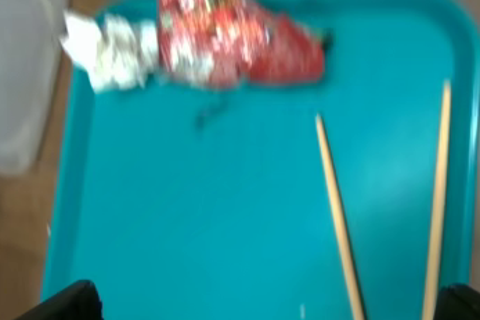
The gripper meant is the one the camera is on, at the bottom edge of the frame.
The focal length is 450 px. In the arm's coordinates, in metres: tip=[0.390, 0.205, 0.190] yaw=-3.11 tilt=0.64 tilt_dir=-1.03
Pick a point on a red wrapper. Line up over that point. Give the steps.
Red wrapper: pixel (231, 42)
Going straight down, the gripper lands at: (379, 236)
Gap right in the image ~ -0.091 m
Gap up in the image ~ 0.127 m
Image right, in the arm's axes = (cos(yaw), sin(yaw)) = (cos(-3.11), sin(-3.11)) = (-1.000, -0.032)
Image up, in the arm's axes = (-sin(yaw), cos(yaw)) = (0.032, -1.000)
Move = gap right * image right + gap up * image up = -0.091 * (-1.000, -0.032) + 0.127 * (0.032, -1.000) = (0.095, -0.124) m
Goal = tip + move = (0.390, 0.205) + (0.095, -0.124) = (0.485, 0.081) m
Distance to move = sqrt(0.095**2 + (-0.124)**2) = 0.156 m
Lined up already (within 0.02 m)? 0.156 >= 0.02, so no
